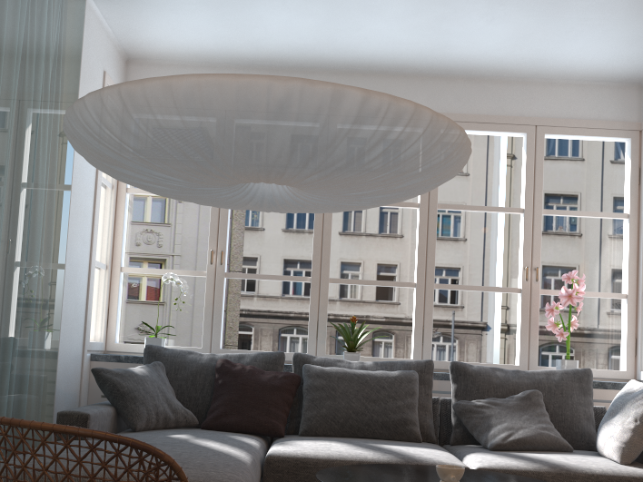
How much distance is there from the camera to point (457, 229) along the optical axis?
58706 millimetres

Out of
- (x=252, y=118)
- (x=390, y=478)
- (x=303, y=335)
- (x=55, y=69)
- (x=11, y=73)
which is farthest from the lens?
(x=303, y=335)

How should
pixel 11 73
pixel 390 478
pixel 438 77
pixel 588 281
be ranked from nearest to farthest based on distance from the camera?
pixel 390 478 → pixel 11 73 → pixel 438 77 → pixel 588 281

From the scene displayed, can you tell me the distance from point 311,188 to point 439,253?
56.7 metres

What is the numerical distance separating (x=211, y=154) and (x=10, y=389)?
1.78 m

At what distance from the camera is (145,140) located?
250 cm

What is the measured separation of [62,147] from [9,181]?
73 cm

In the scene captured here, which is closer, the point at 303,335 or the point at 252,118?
the point at 252,118

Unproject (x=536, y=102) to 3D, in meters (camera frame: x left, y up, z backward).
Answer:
(-1.43, 0.92, -5.46)

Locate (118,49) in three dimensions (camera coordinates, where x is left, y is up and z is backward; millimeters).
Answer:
(1312, 1234, -5246)

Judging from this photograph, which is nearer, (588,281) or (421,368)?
(421,368)

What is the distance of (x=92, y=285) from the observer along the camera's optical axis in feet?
15.8

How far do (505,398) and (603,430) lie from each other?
56 centimetres

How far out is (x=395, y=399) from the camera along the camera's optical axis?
434 centimetres

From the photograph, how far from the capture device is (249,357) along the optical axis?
462 centimetres

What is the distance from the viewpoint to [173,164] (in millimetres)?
2631

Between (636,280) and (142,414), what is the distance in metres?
3.28

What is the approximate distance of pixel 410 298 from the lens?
58.9m

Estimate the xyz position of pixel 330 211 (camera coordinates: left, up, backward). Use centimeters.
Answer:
(-3, 12, -330)

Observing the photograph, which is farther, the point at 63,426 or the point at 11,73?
the point at 11,73

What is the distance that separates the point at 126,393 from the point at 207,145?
2.04 meters

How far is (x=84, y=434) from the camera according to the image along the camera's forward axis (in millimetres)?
1408

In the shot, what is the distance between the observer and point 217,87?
2283 millimetres
